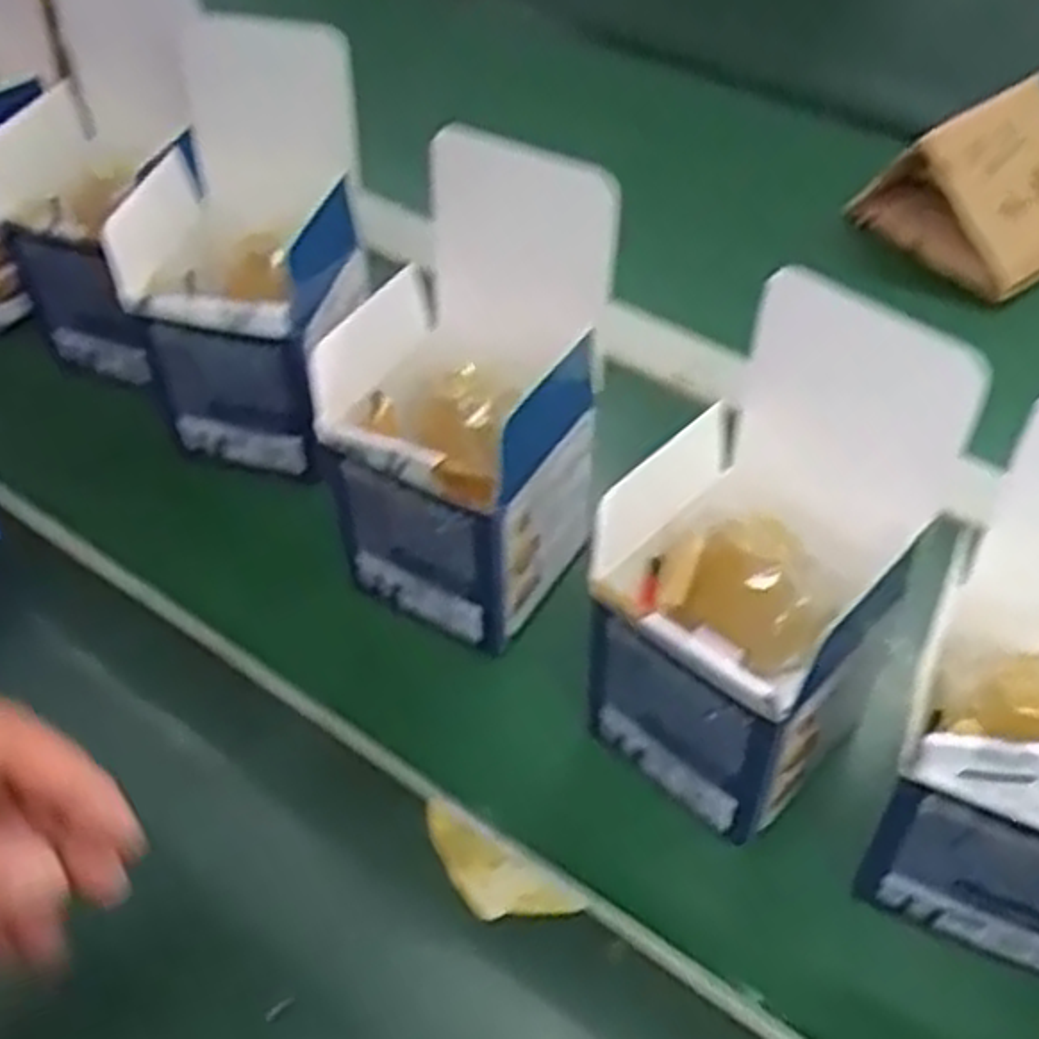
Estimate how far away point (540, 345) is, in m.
0.43
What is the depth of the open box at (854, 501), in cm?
42.0
